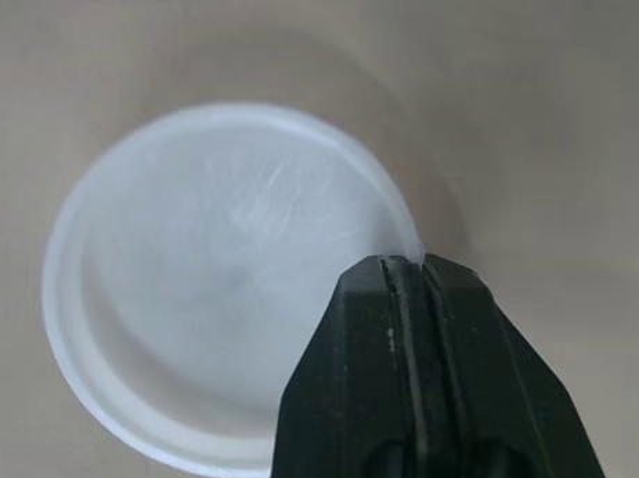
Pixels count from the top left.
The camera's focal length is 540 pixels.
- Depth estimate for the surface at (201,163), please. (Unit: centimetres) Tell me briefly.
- The surface at (201,163) lies at roughly 9.9 cm from the camera.
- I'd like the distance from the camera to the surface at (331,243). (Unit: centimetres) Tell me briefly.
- The camera sees the surface at (331,243) at a depth of 10.0 cm.
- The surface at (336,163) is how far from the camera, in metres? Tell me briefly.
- The depth of the surface at (336,163) is 0.095 m.
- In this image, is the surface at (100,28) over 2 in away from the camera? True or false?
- true
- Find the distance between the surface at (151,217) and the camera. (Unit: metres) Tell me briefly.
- Relative to the camera, the surface at (151,217) sits at a depth of 0.103 m.
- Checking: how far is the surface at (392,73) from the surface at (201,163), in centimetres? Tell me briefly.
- The distance of the surface at (392,73) from the surface at (201,163) is about 4.1 cm.
